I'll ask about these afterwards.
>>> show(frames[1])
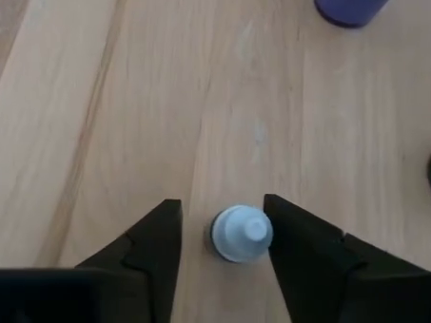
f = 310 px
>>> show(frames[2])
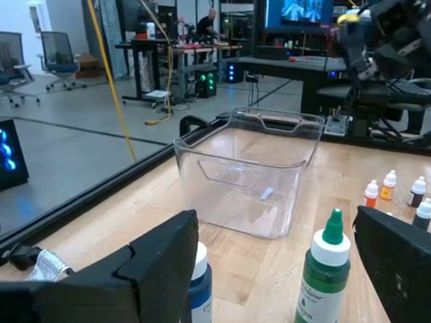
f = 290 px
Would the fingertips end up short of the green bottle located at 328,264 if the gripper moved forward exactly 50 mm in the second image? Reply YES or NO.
YES
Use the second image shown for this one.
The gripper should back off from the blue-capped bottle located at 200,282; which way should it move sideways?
right
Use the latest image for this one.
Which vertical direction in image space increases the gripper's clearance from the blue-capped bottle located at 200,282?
up
